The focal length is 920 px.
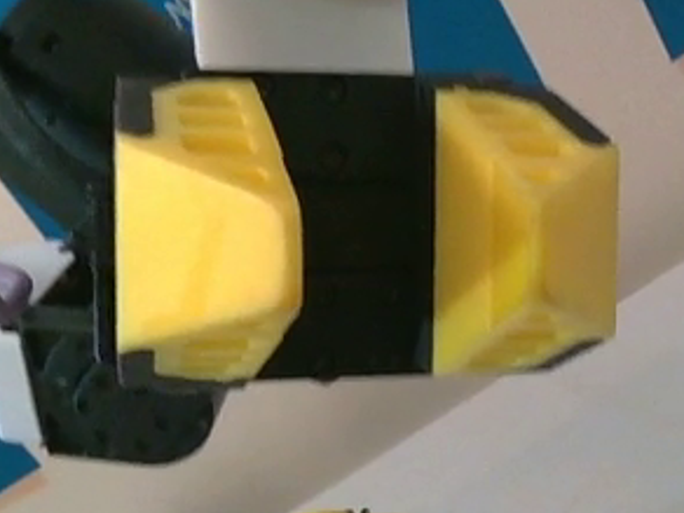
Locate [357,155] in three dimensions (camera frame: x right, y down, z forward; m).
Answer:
(0.003, -0.022, 0.202)

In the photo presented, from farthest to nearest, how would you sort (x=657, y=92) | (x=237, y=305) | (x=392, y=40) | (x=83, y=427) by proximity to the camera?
(x=657, y=92) > (x=83, y=427) > (x=392, y=40) > (x=237, y=305)

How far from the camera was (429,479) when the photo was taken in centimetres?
71.1

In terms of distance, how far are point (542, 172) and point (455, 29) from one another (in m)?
0.625

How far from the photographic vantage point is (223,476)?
0.826m

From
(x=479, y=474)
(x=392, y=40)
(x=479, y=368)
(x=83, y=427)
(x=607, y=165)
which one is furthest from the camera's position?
(x=479, y=474)

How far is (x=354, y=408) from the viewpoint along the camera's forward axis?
0.827 m

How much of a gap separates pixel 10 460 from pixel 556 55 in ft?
1.882

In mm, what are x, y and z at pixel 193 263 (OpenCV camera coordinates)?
(-21, 1, 133)

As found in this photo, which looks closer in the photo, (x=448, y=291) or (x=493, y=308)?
(x=493, y=308)

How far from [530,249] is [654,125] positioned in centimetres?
71.9

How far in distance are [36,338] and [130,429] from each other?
0.043 metres

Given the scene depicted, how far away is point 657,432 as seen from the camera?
24.41 inches

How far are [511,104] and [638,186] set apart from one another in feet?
2.229

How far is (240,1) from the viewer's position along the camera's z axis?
19.8 cm

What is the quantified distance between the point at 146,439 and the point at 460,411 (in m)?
0.490

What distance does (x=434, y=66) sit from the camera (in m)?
0.750

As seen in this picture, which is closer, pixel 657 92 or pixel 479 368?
pixel 479 368

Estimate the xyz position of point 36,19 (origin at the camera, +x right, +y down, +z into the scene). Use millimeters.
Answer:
(-86, -66, 257)

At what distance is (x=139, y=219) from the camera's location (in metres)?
0.139

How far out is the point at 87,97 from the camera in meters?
0.259

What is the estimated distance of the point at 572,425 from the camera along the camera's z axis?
2.201ft
